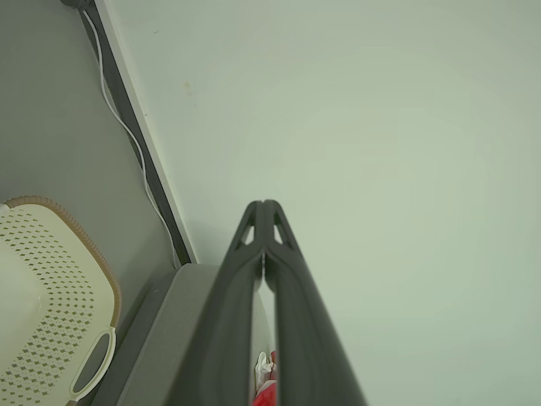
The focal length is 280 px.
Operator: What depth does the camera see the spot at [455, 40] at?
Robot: Looks like 43.8 centimetres.
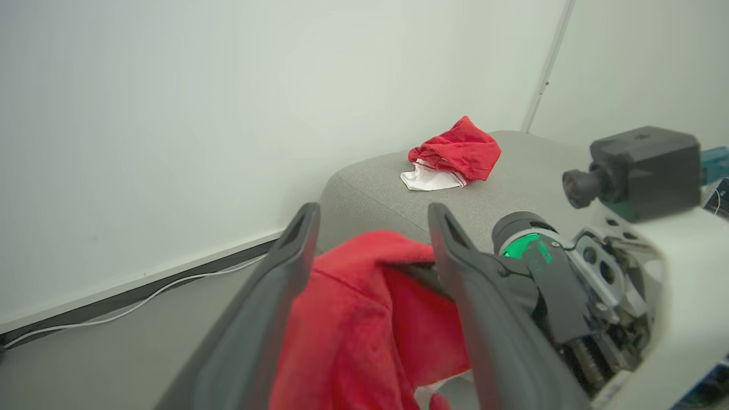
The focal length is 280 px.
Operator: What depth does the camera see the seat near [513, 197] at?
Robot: Looks like 52.6 centimetres.
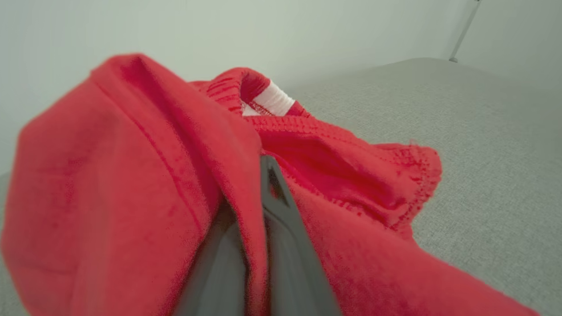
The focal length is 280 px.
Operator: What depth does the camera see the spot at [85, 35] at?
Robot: Looks like 30.8 centimetres.
